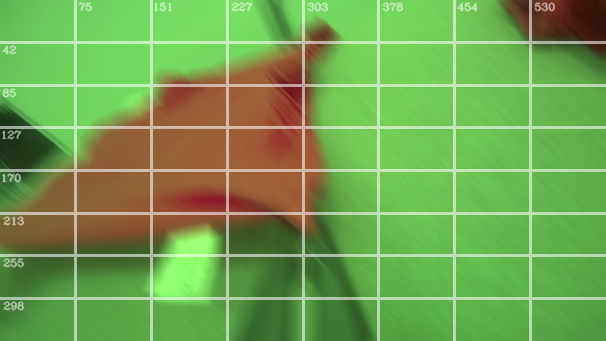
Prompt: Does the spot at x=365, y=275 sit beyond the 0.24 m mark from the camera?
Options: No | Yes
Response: No

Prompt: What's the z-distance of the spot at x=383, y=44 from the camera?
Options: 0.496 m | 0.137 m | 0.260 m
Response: 0.260 m

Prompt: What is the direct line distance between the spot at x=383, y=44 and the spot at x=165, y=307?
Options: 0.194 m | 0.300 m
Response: 0.300 m

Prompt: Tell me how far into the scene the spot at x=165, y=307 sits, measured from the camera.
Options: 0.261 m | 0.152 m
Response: 0.152 m

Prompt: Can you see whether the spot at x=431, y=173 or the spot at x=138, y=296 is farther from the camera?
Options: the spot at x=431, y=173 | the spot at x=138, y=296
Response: the spot at x=138, y=296

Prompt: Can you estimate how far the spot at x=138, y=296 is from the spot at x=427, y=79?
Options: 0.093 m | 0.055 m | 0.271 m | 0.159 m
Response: 0.271 m

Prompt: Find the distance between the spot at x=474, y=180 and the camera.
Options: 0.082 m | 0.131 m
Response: 0.131 m

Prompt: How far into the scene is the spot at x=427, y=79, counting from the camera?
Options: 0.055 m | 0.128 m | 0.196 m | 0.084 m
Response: 0.196 m

